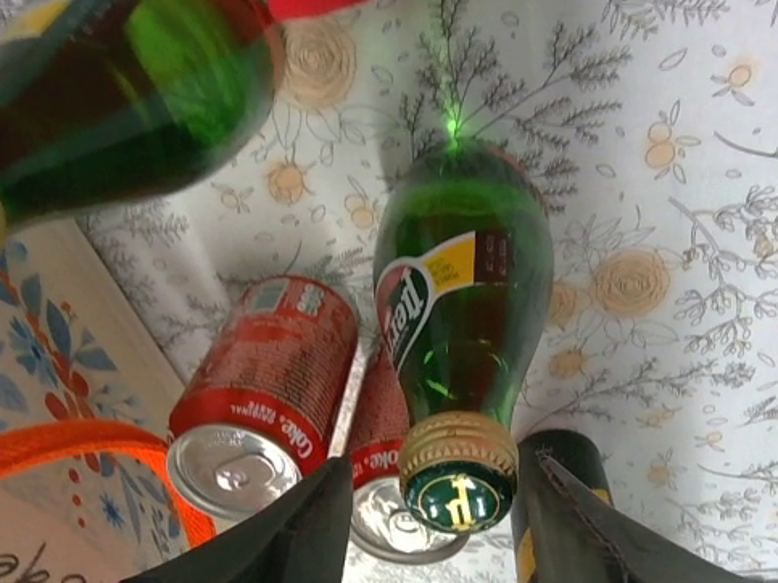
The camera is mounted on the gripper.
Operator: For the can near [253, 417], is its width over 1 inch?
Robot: Yes
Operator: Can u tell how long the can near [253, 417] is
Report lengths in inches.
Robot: About 4.7 inches
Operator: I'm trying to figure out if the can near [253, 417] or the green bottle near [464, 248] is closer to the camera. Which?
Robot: The green bottle
